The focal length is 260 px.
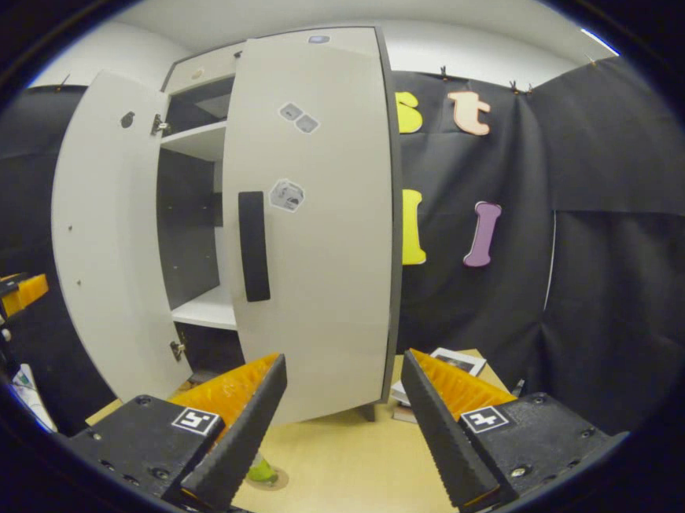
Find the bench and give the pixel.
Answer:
(345, 464)

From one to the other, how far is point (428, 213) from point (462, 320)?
545 millimetres

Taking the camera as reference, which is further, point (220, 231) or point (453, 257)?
point (453, 257)

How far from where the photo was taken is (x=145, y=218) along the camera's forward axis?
412 mm

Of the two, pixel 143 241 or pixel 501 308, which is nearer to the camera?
pixel 143 241

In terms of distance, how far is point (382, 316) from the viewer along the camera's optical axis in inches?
17.25

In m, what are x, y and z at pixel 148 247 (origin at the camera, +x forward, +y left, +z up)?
(0.425, 0.420, 0.023)

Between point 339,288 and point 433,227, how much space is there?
0.666 meters

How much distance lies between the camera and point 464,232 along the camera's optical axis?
0.919 meters

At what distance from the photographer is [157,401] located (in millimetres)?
62

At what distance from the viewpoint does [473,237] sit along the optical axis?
36.15 inches

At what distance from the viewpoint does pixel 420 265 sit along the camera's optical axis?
3.142 feet

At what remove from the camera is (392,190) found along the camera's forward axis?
40.4cm

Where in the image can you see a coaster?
(273, 480)

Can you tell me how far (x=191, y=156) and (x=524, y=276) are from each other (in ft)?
4.421

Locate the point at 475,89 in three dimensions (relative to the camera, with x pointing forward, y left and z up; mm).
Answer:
(808, -639, 901)

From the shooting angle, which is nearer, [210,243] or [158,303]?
[158,303]

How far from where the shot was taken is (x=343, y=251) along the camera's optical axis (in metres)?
0.390

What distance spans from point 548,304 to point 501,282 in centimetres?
30.6
